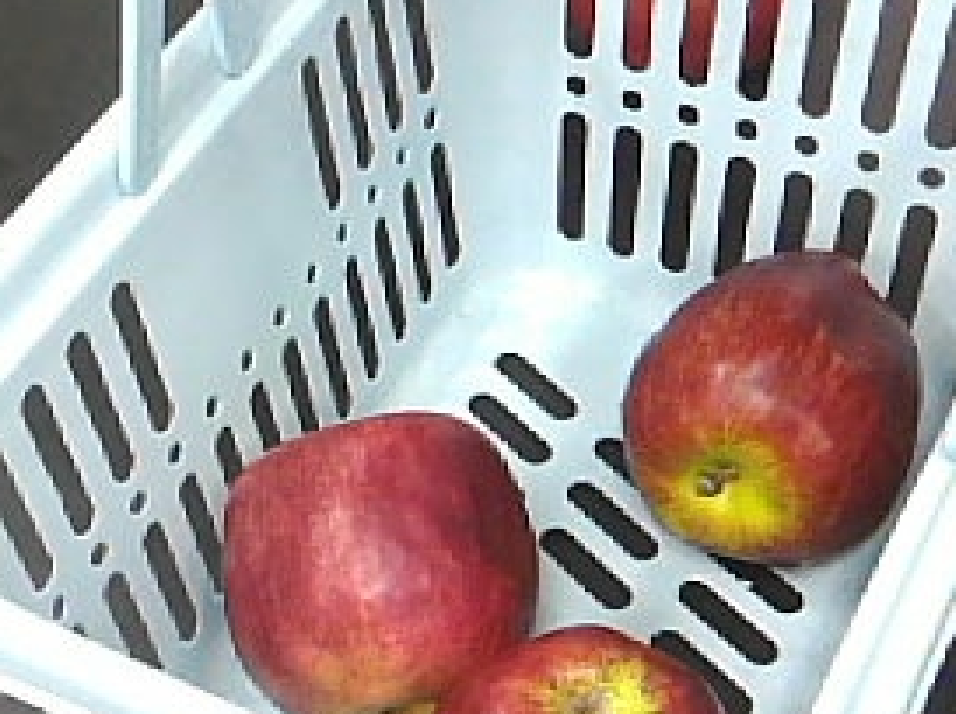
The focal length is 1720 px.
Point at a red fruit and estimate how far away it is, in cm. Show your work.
Pixel: (379, 565)
Edge pixels: (224, 591), (534, 552)
Span in the image = √((534 − 224)² + (591 − 552)²) = 312 px
Real span ≈ 7.3 cm
Depth = focal length × real span ÷ span in the image = 1720 × 7.3 ÷ 312 = 40.2 cm
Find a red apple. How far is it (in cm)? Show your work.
Pixel: (775, 390)
Edge pixels: (772, 257), (772, 561)
Span in the image = 561 − 257 = 304 px
Real span ≈ 7.6 cm
Depth = focal length × real span ÷ span in the image = 1720 × 7.6 ÷ 304 = 43.0 cm
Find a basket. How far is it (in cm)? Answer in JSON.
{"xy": [393, 180], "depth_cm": 45.2}
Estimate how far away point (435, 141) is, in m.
0.460
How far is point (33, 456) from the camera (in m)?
0.353
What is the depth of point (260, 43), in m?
0.392
